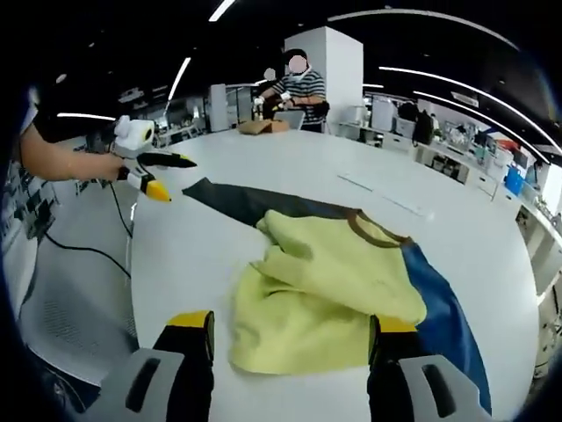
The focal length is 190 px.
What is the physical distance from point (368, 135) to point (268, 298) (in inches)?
117.12

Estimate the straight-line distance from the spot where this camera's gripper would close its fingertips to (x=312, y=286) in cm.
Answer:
6.7

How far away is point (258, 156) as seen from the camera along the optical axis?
0.72 meters

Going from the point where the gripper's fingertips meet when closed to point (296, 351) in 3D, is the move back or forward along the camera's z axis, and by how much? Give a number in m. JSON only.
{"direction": "forward", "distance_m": 0.030}

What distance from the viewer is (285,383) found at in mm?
129

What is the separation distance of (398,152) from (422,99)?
4036 millimetres

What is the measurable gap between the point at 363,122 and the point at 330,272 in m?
2.76

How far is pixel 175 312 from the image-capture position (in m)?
0.19

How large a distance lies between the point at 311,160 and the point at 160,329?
0.67 m

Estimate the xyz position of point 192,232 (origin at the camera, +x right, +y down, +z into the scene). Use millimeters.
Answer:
(-180, 10, 321)

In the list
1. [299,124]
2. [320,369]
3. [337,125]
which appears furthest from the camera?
[337,125]

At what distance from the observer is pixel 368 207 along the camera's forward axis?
15.34 inches

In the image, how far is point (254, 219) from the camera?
35.0 centimetres

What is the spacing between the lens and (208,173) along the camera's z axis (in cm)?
58.1

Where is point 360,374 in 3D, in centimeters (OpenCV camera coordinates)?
(7.0, 14.1, 12.8)

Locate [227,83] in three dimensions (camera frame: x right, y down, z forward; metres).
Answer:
(-1.807, -4.340, 4.177)

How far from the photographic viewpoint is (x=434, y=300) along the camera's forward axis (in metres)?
0.19

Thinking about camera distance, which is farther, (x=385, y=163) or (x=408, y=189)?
(x=385, y=163)

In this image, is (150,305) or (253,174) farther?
(253,174)

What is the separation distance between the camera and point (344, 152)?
0.77 m

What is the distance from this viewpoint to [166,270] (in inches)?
9.68

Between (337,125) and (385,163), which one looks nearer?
(385,163)

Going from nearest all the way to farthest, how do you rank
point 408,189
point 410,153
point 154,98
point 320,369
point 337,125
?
point 320,369 → point 408,189 → point 410,153 → point 337,125 → point 154,98

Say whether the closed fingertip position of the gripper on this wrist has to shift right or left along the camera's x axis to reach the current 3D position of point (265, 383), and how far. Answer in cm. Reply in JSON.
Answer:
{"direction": "left", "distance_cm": 3.2}

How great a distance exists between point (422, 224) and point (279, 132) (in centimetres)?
120.2

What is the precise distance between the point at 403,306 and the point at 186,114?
6.21 metres

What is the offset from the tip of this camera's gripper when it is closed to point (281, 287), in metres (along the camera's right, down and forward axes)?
(-0.018, 0.012, 0.074)
